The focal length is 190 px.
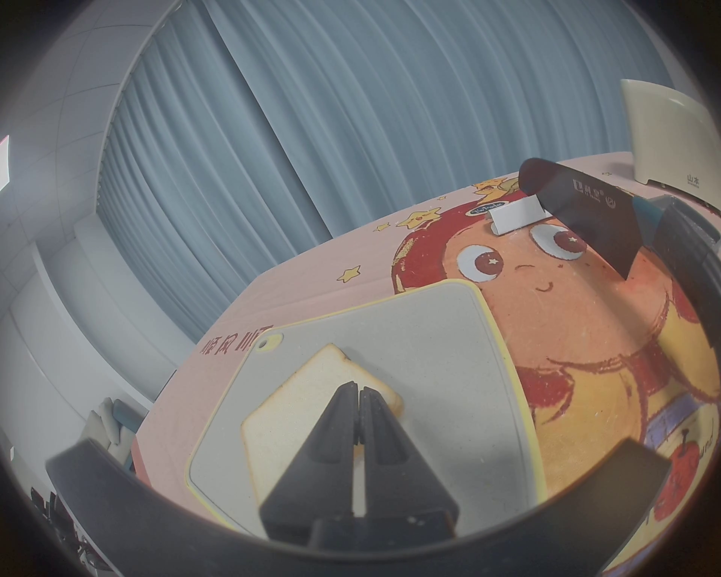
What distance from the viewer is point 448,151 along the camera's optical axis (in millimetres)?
675

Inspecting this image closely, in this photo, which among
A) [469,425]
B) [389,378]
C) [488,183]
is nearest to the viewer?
[469,425]

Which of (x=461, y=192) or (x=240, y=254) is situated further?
(x=240, y=254)

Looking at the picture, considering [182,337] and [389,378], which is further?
[182,337]

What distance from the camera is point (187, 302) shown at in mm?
1760

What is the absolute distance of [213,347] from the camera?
0.303 metres

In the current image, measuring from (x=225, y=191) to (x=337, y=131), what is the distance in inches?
29.42

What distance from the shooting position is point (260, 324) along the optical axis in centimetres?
27.7

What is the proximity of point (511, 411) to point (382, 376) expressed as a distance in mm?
74

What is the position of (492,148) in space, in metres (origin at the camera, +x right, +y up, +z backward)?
(0.564, 0.594, -0.617)

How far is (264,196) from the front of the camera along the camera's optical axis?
925mm

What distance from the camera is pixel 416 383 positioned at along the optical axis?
0.101 meters

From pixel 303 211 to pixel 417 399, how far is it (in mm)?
1004

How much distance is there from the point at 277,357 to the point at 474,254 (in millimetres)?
221

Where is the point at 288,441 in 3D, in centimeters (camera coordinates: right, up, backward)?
(-4.1, -8.7, -8.9)

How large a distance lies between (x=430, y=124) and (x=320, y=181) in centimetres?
54.5

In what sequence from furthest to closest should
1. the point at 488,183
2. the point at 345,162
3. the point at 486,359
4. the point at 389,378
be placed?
the point at 345,162 → the point at 488,183 → the point at 389,378 → the point at 486,359

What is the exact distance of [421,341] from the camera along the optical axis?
0.403 feet

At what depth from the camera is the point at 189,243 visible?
123.8 centimetres

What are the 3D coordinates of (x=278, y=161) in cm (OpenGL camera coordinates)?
(-39.3, 61.3, -79.9)

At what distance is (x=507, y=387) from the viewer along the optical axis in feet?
0.240

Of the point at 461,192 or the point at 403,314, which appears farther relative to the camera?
the point at 461,192

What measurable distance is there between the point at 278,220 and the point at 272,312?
2.889ft
